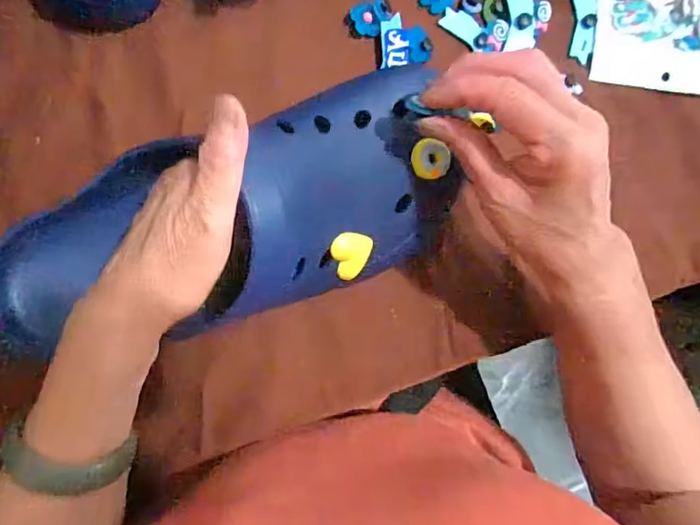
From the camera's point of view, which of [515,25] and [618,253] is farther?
[515,25]

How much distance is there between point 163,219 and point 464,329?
23.0 centimetres

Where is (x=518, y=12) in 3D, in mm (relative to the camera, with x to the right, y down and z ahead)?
(122, -184, 381)

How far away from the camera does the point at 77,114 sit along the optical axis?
1.065ft

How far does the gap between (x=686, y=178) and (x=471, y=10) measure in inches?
8.38

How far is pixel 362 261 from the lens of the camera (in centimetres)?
30.6

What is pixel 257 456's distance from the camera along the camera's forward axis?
0.34 m

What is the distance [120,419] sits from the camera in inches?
10.13

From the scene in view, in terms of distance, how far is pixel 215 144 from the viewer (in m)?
0.22

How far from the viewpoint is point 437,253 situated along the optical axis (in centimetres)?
36.7

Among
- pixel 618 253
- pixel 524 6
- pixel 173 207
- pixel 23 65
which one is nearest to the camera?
pixel 173 207

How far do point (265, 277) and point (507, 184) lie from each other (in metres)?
0.16

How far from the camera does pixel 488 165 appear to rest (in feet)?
0.86

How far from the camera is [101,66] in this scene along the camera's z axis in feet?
1.05

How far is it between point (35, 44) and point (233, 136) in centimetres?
18.7

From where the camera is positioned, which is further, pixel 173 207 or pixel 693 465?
pixel 693 465

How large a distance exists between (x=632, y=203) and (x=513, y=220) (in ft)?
0.72

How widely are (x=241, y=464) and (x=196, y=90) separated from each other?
0.830 feet

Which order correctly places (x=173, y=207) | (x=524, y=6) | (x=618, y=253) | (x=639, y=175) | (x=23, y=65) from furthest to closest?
1. (x=639, y=175)
2. (x=524, y=6)
3. (x=23, y=65)
4. (x=618, y=253)
5. (x=173, y=207)

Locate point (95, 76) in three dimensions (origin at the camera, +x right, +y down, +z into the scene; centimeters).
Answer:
(-16.9, -12.3, 32.1)

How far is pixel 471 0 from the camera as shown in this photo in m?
0.38

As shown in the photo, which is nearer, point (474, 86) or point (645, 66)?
point (474, 86)

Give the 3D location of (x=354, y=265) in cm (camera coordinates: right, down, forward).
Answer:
(0.2, 0.1, 30.2)
